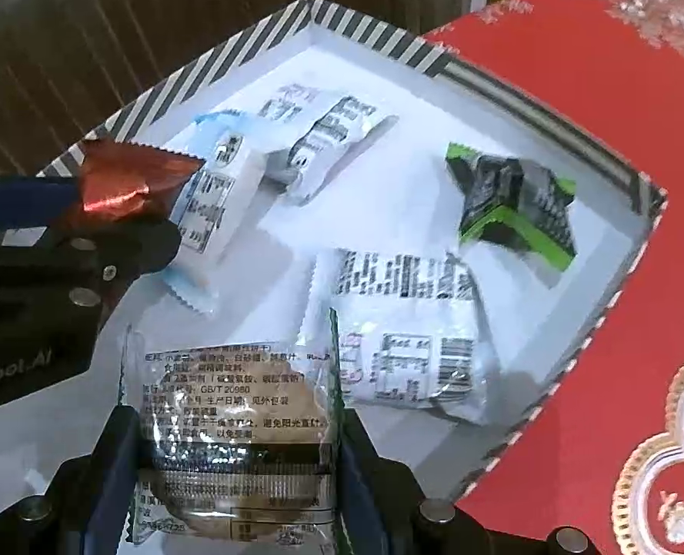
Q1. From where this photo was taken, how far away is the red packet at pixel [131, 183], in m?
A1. Close to 0.137 m.

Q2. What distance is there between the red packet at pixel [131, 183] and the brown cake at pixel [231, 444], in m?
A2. Close to 0.088 m.

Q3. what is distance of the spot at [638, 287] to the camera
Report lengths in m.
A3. It's roughly 0.189 m from the lens.

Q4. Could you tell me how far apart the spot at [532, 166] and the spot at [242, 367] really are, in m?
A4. Looks like 0.135 m.

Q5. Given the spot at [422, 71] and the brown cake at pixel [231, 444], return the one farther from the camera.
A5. The spot at [422, 71] is deeper.

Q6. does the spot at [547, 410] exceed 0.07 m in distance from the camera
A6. Yes.

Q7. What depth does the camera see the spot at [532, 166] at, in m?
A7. Roughly 0.174 m.

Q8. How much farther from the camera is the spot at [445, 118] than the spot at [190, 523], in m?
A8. Around 0.140 m, I think.

